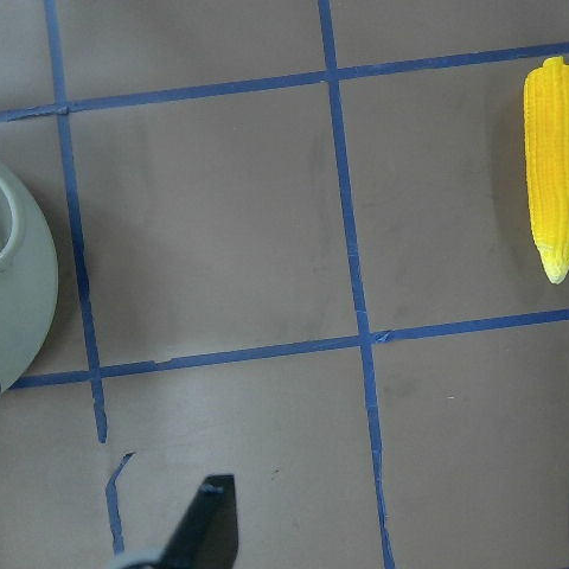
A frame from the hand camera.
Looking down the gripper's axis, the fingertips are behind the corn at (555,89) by 309mm.
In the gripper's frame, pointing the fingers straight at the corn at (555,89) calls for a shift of 144mm right and 187mm up.
